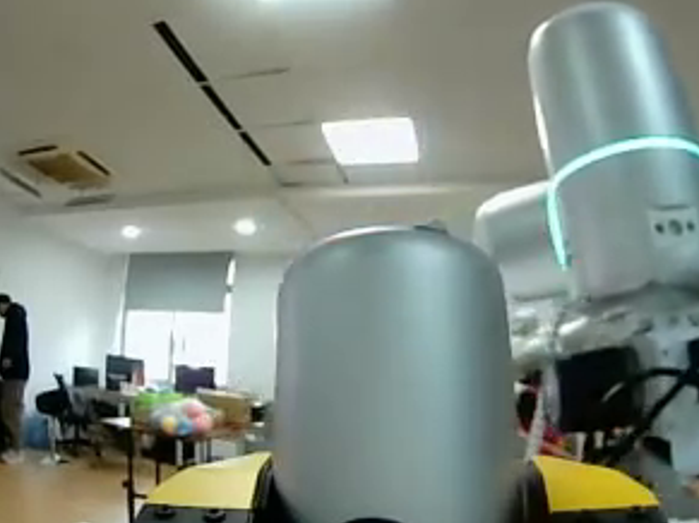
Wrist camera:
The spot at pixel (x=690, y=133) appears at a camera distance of 0.23m.
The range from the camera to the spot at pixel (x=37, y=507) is 2.52m.
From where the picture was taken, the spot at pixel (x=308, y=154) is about 3.72m away.
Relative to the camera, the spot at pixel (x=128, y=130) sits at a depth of 3.33m.
